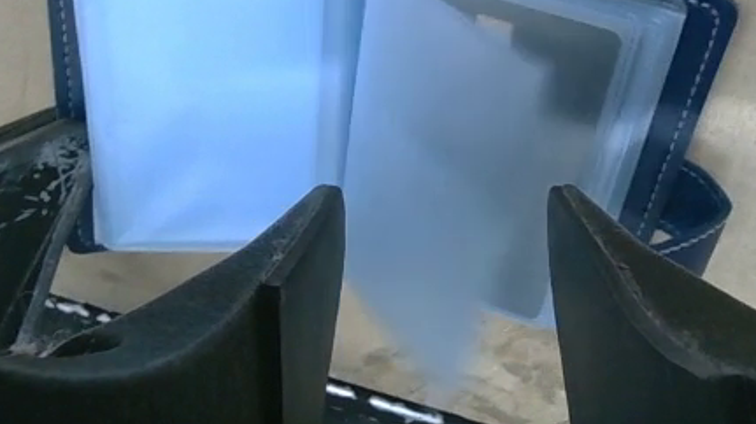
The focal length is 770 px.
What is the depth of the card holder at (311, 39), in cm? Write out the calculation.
Actual span ~ 16.1 cm
Edges: (54, 52), (714, 184)
Span in the image = sqrt((714 - 54)**2 + (184 - 52)**2) = 673 px
Depth = focal length * actual span / span in the image = 770 * 16.1 / 673 = 18.4 cm
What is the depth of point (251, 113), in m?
0.19
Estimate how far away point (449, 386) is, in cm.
24.7
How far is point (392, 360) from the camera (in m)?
0.25
